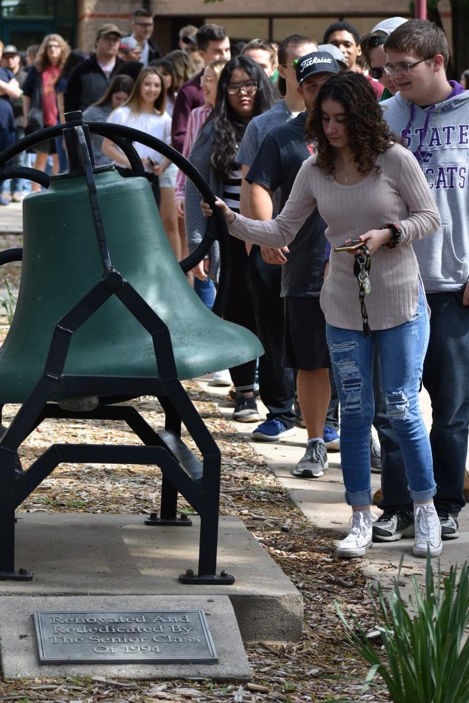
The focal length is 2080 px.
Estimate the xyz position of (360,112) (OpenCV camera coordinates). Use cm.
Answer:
(42, -81, 701)

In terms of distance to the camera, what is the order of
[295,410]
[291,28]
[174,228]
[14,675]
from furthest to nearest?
1. [291,28]
2. [174,228]
3. [295,410]
4. [14,675]

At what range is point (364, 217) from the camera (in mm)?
7231

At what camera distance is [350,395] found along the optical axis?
7435mm

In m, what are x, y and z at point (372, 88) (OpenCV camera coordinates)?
(0.47, -0.90, 7.12)

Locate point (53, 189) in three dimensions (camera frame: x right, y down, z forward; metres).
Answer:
(-0.57, -0.51, 6.56)

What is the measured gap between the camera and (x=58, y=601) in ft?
20.2

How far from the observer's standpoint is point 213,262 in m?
11.8

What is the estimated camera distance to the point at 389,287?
283 inches

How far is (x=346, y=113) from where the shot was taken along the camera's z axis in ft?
23.1

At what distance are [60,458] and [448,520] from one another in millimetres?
2193

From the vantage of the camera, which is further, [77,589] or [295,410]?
[295,410]

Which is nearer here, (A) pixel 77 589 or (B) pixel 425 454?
(A) pixel 77 589

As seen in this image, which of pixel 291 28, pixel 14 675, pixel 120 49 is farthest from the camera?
pixel 291 28

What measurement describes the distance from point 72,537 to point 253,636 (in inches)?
40.2

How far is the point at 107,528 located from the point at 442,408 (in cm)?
142

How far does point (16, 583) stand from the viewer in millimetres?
6341

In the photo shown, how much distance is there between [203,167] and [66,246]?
4.98 meters

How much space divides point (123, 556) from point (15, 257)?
51.1 inches

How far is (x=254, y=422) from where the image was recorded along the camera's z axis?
11.4 m

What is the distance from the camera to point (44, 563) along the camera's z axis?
6.68 metres

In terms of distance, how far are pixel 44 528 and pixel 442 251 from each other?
1.78m

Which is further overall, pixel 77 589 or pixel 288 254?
pixel 288 254
